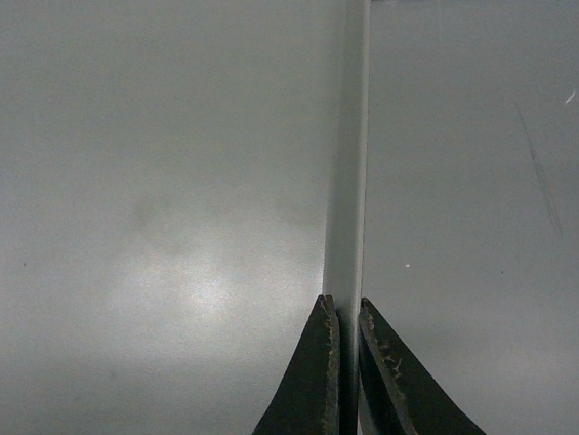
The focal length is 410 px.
The distance from the camera to the spot at x=245, y=353 is 11.1 cm.
Measured from the camera, the spot at x=185, y=365 is 11.0 cm away.
The spot at x=148, y=52 sits 15.1 cm from the camera.
The estimated distance from the spot at x=185, y=365 to the spot at x=148, y=52 is 11.1 cm.
In this photo, of the spot at x=300, y=1 and the spot at x=27, y=398, the one closer to the camera is the spot at x=27, y=398.
Looking through the camera, the spot at x=245, y=356 is about 11.1 cm away.
From where the picture was taken, the spot at x=57, y=311 is about 11.0 cm away.
